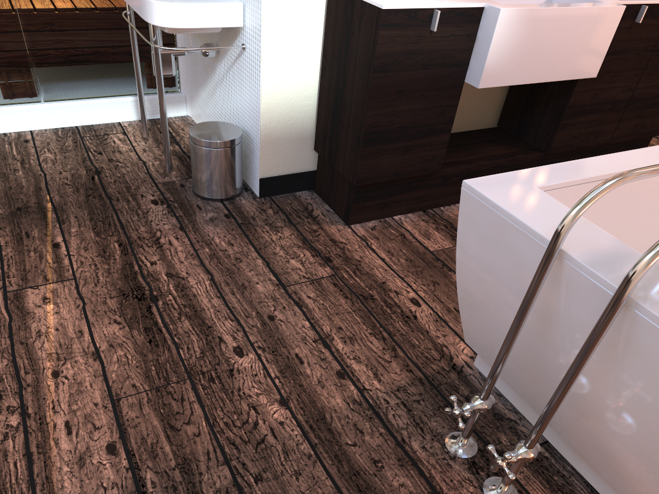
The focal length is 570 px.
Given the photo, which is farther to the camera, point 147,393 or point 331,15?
point 331,15

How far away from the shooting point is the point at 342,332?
1.84 metres

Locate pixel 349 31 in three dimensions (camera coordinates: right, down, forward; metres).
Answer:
(0.07, -0.83, 2.00)

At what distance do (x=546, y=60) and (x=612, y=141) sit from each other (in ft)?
2.93

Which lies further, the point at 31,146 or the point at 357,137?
the point at 31,146

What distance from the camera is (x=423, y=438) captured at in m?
1.54

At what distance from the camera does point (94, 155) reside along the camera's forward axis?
2691 mm

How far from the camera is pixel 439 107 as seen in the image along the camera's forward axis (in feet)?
7.07

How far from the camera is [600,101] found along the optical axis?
2.57m

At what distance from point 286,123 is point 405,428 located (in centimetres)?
134

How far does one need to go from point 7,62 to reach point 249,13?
1.32 metres

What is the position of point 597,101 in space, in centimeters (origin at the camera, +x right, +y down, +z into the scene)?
(120, -76, 256)

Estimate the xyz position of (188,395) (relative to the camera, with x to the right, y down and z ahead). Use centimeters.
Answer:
(-39, 35, 158)

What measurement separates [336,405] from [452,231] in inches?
42.8

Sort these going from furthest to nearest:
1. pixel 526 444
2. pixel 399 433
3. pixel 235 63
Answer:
1. pixel 235 63
2. pixel 399 433
3. pixel 526 444

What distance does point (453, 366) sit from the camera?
1757 mm

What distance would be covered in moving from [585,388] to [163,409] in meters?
1.05

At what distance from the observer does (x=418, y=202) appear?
248 cm

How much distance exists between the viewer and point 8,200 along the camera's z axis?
2.30 m

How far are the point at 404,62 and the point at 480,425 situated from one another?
1.22 m

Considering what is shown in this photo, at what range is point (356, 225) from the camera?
238 centimetres

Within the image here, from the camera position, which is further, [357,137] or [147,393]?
[357,137]

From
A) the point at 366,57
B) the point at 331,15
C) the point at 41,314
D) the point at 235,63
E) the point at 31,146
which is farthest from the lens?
the point at 31,146
